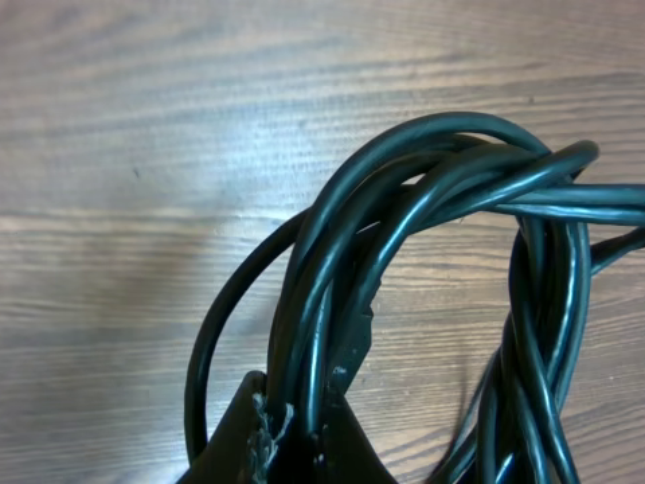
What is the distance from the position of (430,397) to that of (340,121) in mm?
212

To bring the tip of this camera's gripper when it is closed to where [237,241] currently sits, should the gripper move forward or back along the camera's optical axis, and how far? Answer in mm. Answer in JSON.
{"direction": "forward", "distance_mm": 187}

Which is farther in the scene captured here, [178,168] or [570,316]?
[178,168]

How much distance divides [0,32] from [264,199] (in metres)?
0.178

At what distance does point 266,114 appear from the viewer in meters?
0.286

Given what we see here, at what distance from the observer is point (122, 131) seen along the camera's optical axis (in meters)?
0.259

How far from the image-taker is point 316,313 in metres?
0.085

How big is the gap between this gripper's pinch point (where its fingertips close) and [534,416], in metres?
0.058

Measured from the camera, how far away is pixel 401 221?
85 mm

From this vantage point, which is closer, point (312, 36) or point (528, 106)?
point (312, 36)

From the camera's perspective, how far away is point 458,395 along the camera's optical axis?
337 mm

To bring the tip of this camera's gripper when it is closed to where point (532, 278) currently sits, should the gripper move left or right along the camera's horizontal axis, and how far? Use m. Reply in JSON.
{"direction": "right", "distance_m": 0.058}

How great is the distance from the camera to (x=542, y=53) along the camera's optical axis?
0.353m

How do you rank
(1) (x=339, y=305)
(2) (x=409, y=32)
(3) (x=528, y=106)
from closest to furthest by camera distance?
(1) (x=339, y=305) < (2) (x=409, y=32) < (3) (x=528, y=106)

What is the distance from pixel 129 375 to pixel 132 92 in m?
0.174

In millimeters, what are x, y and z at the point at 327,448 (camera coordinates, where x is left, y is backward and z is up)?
(-1, -63, -30)

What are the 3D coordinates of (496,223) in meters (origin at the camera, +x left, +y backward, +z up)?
(-0.134, -0.343, 0.014)

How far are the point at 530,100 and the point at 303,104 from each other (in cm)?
18.6

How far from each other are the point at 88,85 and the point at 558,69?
13.72 inches

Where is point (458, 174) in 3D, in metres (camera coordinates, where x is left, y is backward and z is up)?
(-0.027, -0.087, 0.013)

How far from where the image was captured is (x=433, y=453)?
1.087ft

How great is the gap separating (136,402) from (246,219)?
0.438 ft

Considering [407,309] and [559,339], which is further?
[407,309]

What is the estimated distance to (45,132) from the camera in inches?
9.68

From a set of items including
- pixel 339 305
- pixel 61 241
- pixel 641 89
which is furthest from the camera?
pixel 641 89

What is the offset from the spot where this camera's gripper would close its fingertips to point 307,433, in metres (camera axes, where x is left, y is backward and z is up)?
(-0.003, 0.013, -0.002)

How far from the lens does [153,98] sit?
0.264 metres
